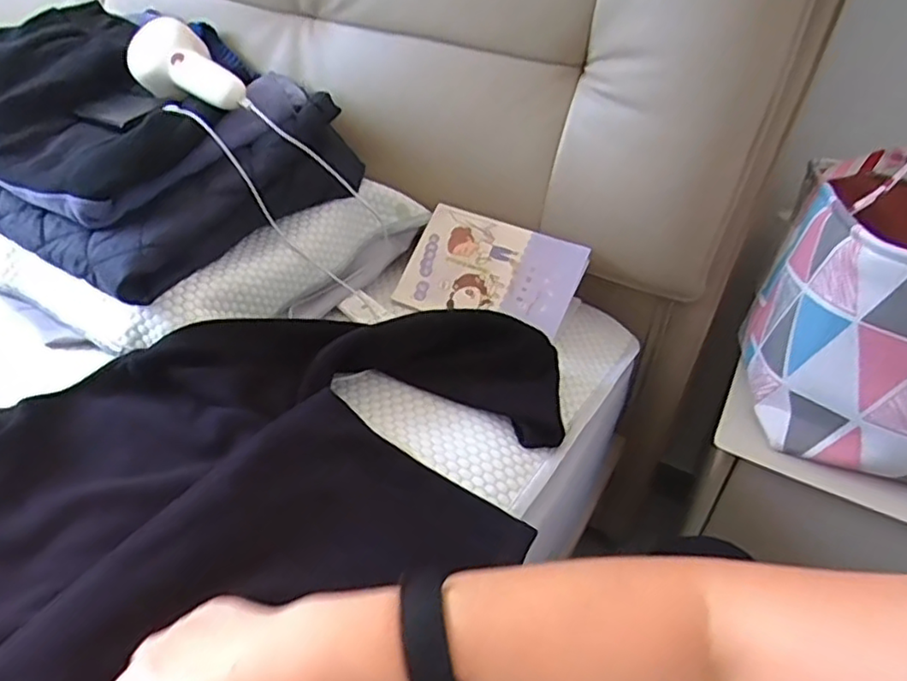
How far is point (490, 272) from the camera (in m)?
0.763
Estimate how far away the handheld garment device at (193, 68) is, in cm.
70.1
